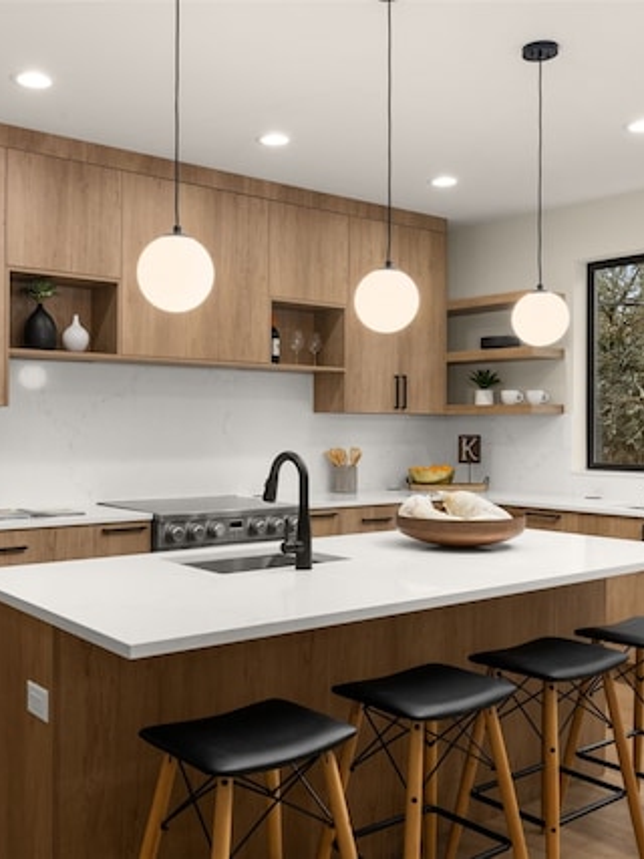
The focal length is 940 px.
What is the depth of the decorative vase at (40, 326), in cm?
453.5
